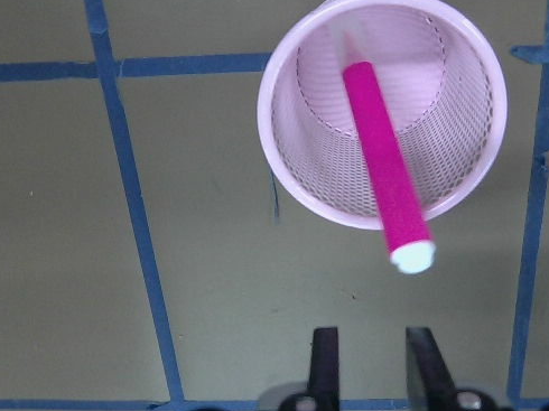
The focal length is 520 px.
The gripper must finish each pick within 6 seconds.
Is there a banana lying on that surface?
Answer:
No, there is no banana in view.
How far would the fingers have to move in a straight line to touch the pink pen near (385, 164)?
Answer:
0.076 m
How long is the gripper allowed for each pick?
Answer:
It is allowed 6 seconds for each pick.
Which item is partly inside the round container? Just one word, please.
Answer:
Pen
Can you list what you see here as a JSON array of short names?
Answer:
["pale pink round container", "bright pink pen", "blue tape", "gripper fingers", "grey-brown surface"]
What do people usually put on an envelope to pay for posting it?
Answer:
A postage stamp
